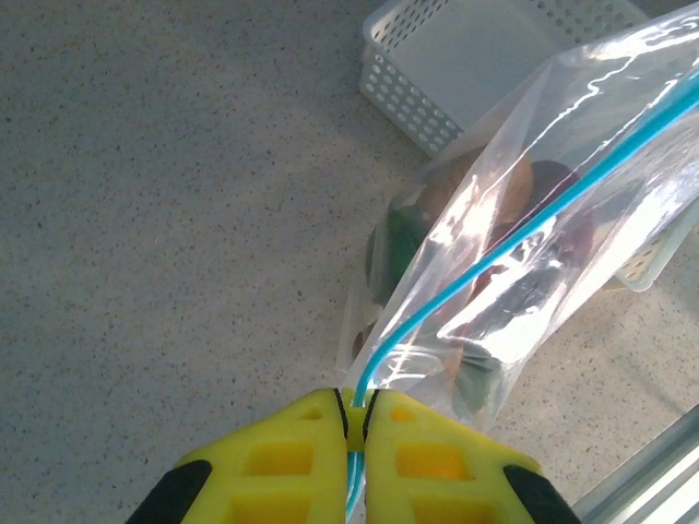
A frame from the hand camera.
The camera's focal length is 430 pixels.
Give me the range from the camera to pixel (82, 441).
0.338 m

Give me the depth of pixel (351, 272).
0.406 m

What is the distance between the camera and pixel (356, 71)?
0.452 m

